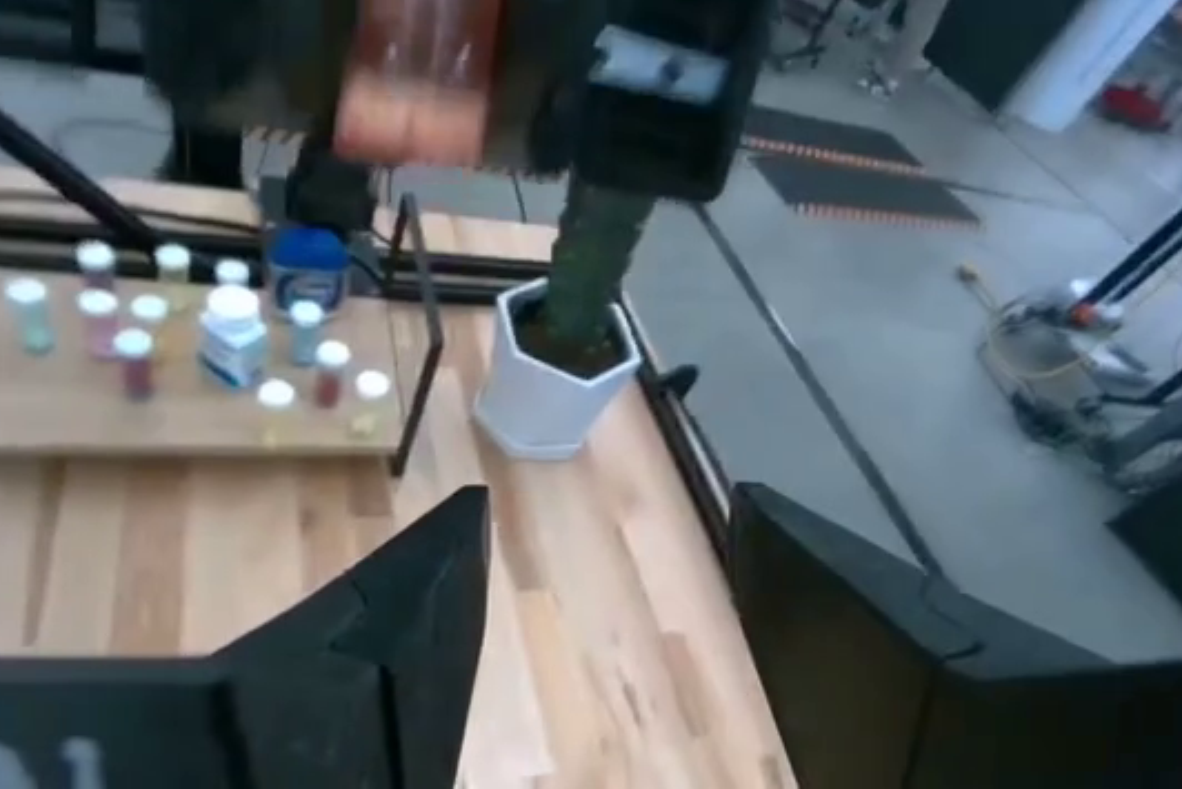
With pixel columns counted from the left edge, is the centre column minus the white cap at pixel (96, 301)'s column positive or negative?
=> positive
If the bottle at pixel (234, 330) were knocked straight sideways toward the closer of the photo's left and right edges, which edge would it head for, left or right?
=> left
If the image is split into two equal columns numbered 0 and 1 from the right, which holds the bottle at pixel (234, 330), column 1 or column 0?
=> column 1
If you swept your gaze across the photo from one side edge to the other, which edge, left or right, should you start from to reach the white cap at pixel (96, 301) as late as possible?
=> right
